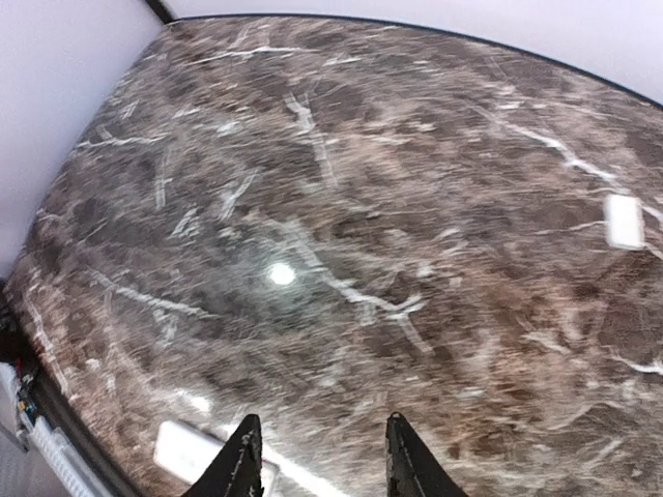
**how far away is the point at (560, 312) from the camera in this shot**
approx. 270 millimeters

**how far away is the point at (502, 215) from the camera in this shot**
approx. 314 millimeters

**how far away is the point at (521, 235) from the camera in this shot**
approx. 303 millimeters

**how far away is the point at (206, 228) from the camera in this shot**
approx. 411 millimeters

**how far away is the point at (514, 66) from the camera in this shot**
approx. 363 millimeters

